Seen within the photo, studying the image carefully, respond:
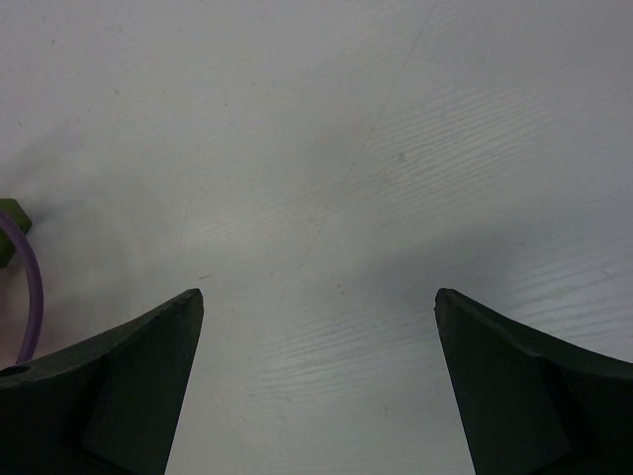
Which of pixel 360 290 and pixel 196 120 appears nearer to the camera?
pixel 360 290

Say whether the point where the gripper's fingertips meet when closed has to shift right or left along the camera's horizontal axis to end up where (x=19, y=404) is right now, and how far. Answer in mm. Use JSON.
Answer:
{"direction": "left", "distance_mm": 46}

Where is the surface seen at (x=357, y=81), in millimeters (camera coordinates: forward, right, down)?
(209, 18, -87)

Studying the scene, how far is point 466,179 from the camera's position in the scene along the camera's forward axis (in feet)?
0.639

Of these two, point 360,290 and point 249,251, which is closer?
point 360,290

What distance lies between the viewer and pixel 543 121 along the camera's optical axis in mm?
180

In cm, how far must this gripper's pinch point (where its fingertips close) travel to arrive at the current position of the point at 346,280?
7.6

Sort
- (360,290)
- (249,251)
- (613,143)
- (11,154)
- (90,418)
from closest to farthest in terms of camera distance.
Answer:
(90,418) → (613,143) → (360,290) → (249,251) → (11,154)

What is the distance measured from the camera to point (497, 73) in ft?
0.604

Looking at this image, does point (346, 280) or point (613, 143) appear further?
point (346, 280)

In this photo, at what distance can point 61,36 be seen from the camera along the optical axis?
10.90 inches

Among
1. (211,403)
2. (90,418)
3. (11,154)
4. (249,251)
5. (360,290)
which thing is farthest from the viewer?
(11,154)

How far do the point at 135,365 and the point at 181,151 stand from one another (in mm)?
189

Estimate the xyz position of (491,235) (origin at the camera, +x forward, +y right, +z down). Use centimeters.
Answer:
(19.3, 8.3, -0.4)

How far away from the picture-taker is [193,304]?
0.457 ft

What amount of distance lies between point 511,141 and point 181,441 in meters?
0.292

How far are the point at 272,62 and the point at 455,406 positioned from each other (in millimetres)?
218

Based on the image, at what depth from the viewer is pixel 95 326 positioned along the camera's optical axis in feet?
0.985

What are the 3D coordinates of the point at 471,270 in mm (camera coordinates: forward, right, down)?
(199, 75, 14)

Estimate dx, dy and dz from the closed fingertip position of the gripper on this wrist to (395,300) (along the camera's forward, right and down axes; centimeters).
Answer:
(6.5, 4.0, 1.3)

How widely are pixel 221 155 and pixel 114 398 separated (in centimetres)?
18.3

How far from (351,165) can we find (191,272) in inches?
5.16

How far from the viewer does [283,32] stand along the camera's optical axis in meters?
0.221

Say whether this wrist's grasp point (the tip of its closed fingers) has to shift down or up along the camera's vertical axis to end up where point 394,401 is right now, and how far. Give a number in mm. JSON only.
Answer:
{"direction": "down", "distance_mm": 72}

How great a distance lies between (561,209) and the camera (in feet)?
0.594

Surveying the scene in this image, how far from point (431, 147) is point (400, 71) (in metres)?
0.043

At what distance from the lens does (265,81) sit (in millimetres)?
228
